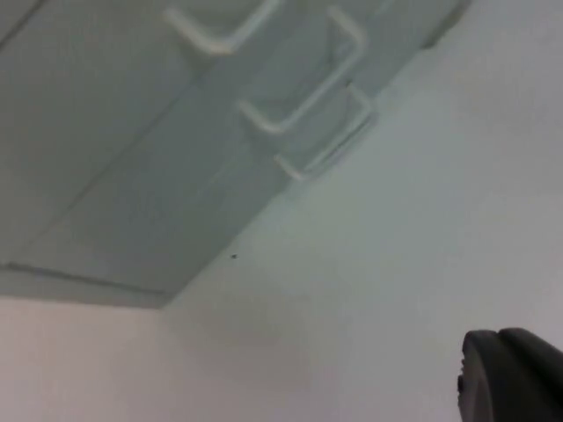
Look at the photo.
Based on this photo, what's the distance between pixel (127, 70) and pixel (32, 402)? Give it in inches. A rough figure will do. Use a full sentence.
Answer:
Going straight from pixel (127, 70) to pixel (32, 402) covers 12 in.
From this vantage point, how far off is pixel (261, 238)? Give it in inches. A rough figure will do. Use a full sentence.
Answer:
The camera is separated from pixel (261, 238) by 15 in.
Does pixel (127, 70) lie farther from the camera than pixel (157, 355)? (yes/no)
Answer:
no
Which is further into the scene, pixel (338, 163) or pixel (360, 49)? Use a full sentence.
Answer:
Of pixel (338, 163) and pixel (360, 49), the one farther from the camera is pixel (338, 163).
